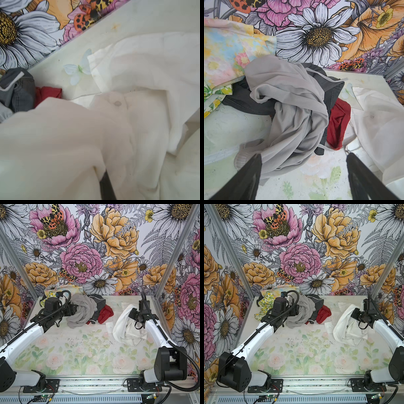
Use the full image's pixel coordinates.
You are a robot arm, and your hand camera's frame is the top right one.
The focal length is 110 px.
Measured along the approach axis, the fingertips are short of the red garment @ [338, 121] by 25 cm.
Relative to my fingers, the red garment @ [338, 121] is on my right.
